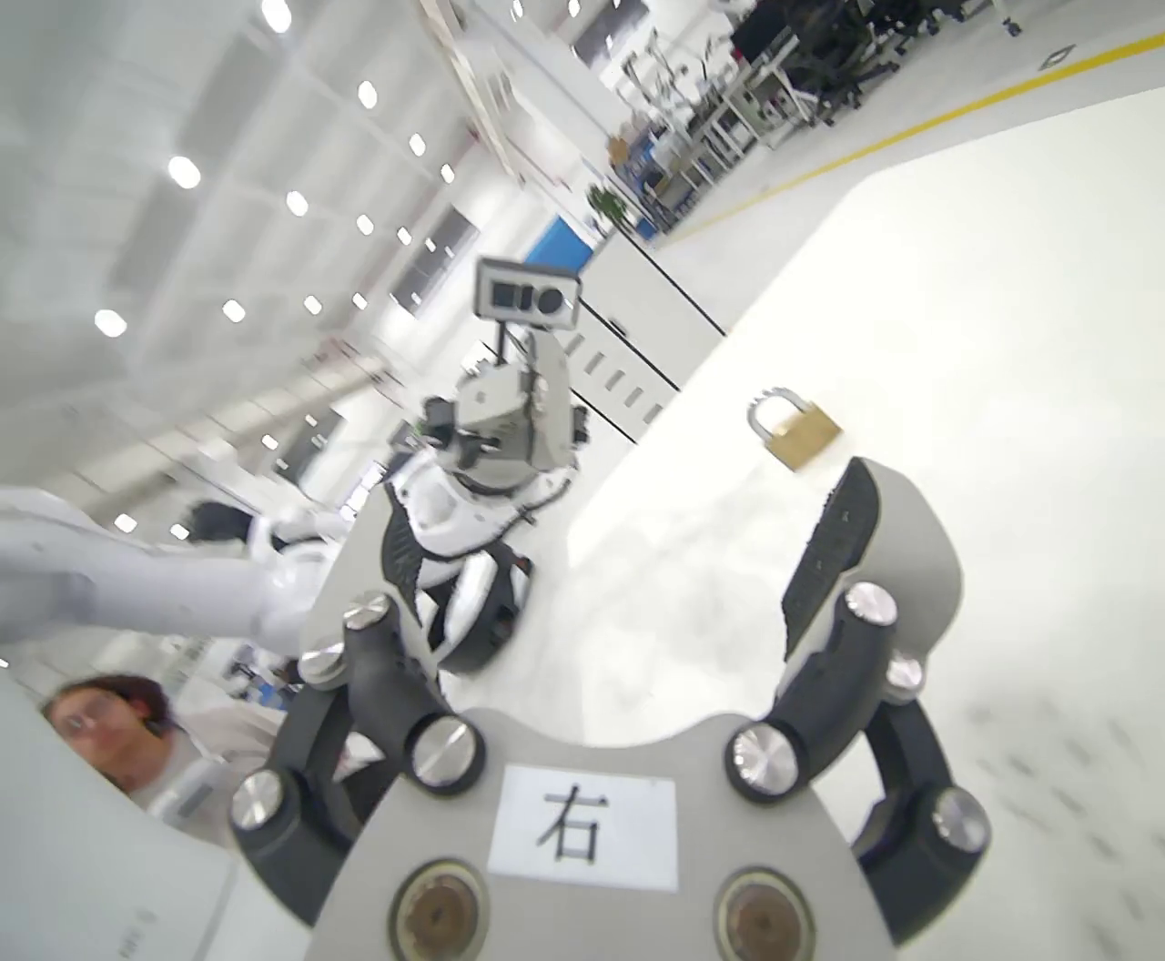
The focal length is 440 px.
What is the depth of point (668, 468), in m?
0.486
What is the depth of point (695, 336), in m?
2.267
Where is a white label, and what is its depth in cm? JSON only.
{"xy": [564, 825], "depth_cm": 5.0}
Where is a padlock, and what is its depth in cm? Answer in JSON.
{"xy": [798, 439], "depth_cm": 30.2}
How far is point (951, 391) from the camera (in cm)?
24.2
